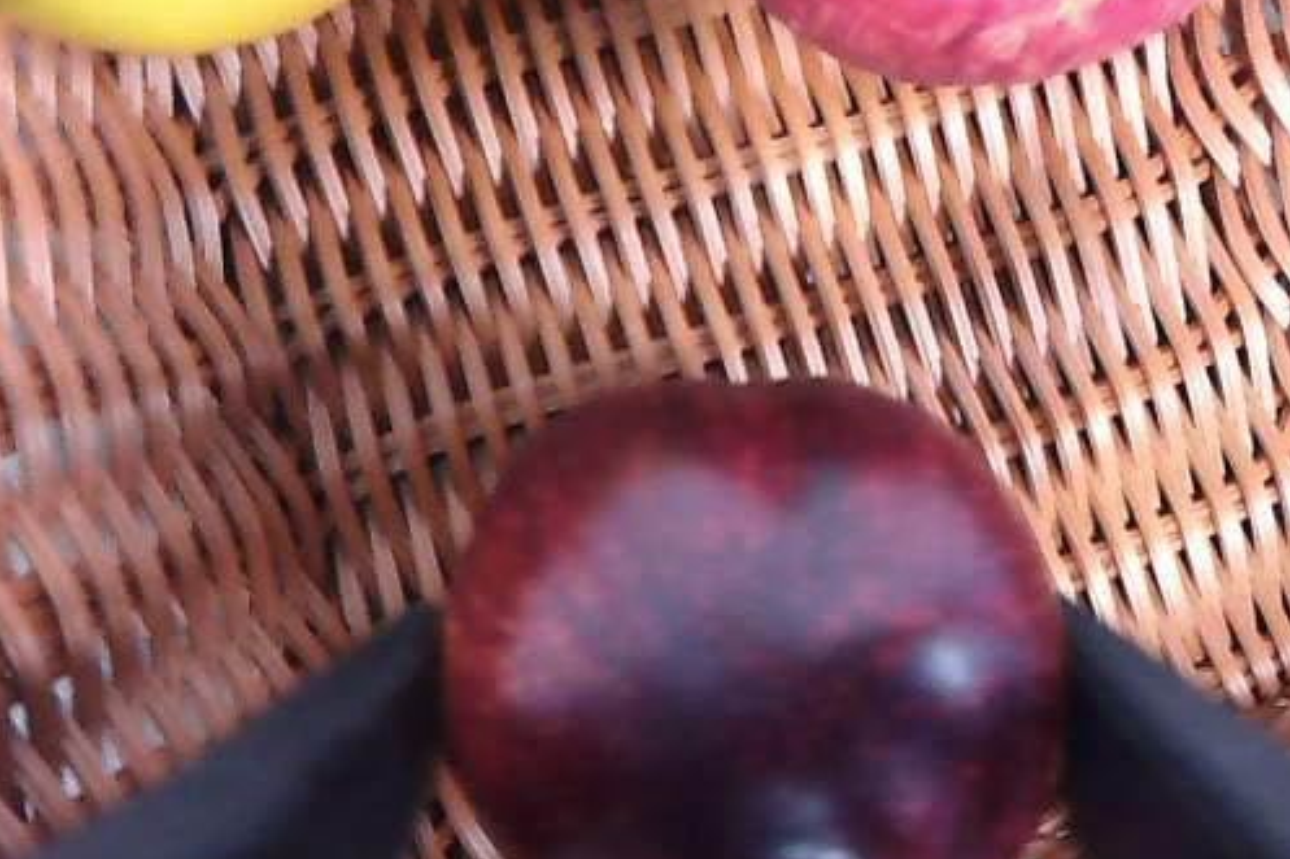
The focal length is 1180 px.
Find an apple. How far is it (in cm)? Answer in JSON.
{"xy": [756, 681], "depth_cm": 9.7}
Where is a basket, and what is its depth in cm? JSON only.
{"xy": [242, 307], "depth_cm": 15.2}
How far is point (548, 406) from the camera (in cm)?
16.0
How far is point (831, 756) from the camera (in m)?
0.096
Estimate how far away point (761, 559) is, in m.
0.099
